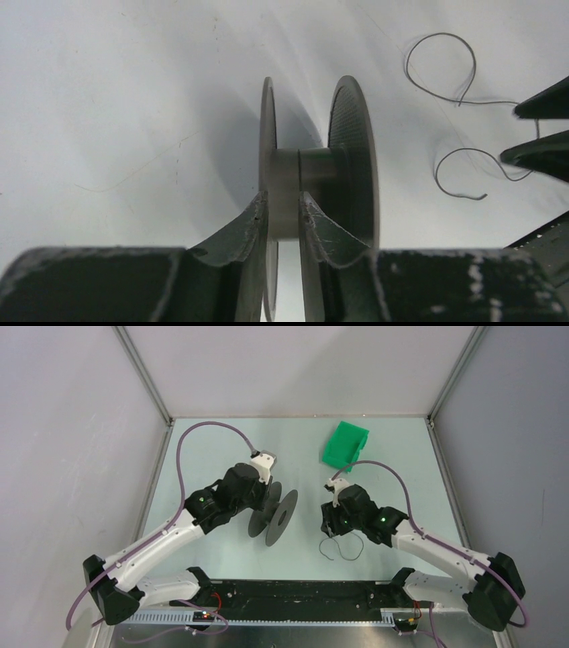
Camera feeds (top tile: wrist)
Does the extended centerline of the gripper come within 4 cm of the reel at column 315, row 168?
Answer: no
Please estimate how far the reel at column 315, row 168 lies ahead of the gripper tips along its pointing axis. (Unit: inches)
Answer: 2.3 in
